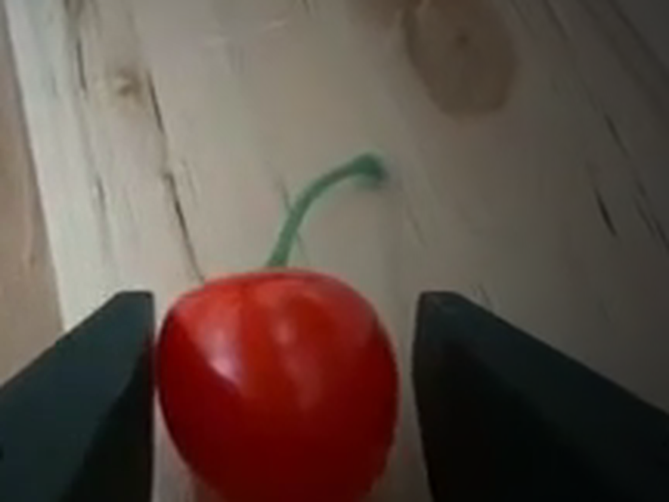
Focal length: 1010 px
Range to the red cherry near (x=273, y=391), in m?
0.09
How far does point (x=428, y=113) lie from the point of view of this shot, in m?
0.15
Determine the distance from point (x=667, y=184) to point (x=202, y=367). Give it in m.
0.08
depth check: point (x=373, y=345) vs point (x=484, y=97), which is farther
point (x=484, y=97)
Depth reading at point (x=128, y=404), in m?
0.08
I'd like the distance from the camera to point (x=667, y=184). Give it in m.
0.15
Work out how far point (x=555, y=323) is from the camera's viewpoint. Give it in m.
0.13
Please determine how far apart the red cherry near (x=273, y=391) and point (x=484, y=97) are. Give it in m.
0.08
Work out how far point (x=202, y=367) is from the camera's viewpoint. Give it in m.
0.09
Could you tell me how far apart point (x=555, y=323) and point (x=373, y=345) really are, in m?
0.04
